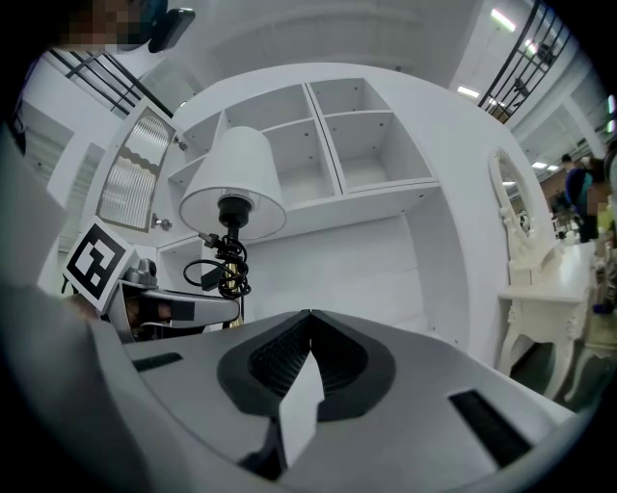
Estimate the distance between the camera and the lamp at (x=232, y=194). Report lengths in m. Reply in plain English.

Roughly 0.190 meters from the viewpoint.

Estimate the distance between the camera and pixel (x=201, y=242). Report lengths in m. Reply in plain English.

Roughly 0.394 meters from the viewpoint.

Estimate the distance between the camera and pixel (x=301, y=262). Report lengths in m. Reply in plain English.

Roughly 0.588 meters from the viewpoint.

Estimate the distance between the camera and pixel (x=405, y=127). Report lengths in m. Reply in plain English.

Roughly 0.346 meters from the viewpoint.

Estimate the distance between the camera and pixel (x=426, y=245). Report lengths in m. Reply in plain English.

Roughly 0.426 meters from the viewpoint.

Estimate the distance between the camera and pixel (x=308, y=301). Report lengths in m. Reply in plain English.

Roughly 0.562 meters from the viewpoint.

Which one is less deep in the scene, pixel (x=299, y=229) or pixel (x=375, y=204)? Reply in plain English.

Pixel (x=375, y=204), I think.

